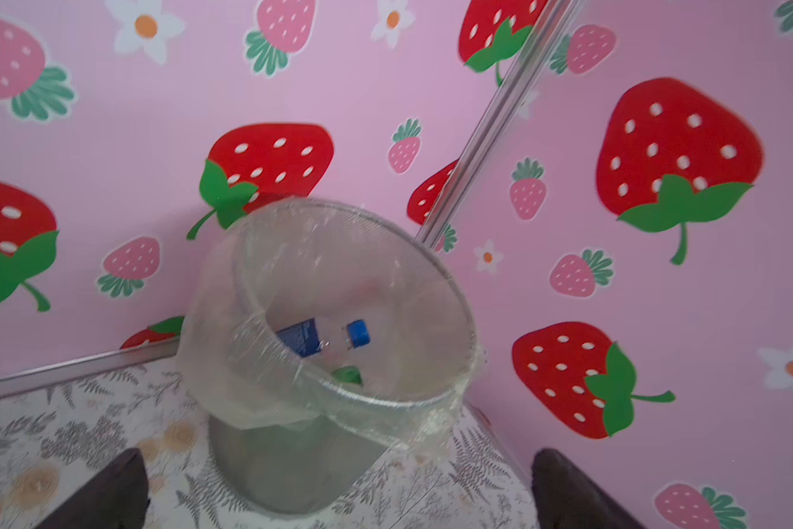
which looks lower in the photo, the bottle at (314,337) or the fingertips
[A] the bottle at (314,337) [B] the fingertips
[B] the fingertips
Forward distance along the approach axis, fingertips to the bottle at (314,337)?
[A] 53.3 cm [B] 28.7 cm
[B] 28.7 cm
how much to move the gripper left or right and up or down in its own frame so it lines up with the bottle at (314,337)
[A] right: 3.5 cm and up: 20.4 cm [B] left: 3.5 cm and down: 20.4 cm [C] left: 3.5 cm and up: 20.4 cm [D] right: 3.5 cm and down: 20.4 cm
[B] left: 3.5 cm and down: 20.4 cm
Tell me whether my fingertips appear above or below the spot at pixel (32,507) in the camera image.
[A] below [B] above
[B] above
